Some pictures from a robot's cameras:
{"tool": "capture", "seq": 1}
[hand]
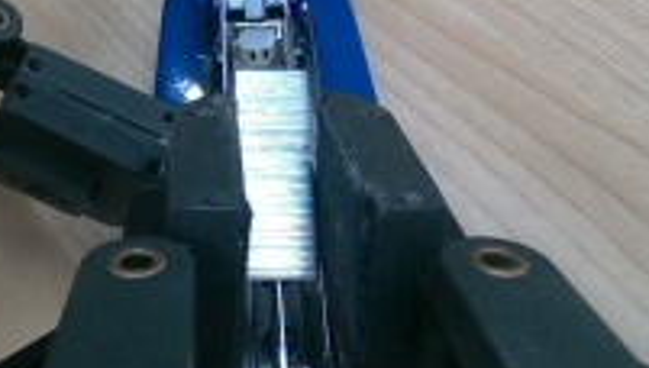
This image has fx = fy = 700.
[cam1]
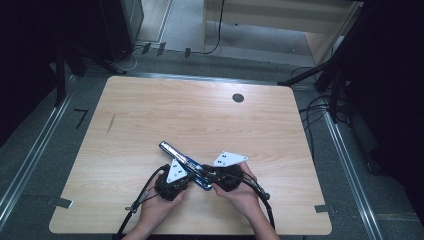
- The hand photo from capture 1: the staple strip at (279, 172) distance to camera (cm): 9.4
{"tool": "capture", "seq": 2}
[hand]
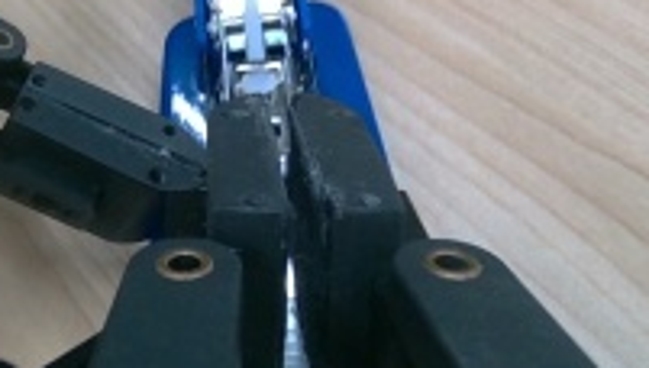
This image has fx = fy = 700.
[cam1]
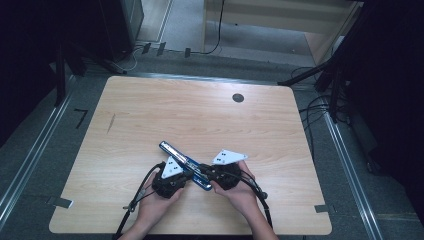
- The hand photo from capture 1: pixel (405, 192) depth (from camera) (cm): 7.5
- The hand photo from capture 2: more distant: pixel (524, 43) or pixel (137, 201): pixel (524, 43)
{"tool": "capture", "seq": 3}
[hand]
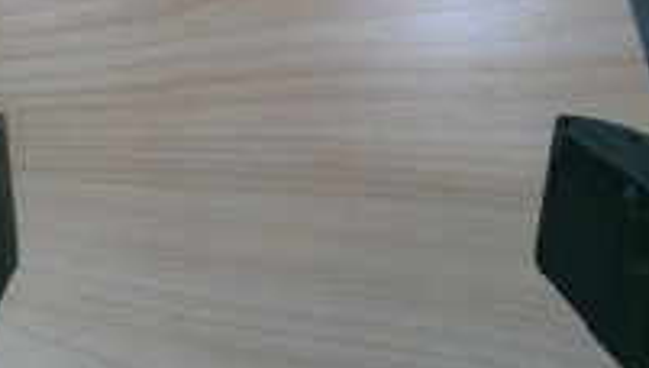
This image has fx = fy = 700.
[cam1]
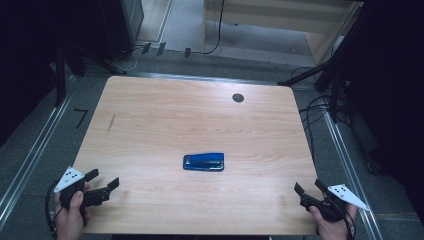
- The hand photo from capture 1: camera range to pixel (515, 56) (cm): 18.2
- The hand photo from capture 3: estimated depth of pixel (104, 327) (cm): 14.7
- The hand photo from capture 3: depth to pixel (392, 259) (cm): 15.6
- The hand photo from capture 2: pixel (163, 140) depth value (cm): 12.5
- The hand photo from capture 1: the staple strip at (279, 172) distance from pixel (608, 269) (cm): 9.0
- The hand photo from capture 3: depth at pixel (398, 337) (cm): 14.5
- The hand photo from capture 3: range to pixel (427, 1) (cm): 20.8
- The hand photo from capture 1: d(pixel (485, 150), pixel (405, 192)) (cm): 9.8
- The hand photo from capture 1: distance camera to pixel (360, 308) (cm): 7.8
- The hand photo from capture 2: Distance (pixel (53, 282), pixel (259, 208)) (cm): 10.0
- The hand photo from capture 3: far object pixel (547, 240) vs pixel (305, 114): pixel (305, 114)
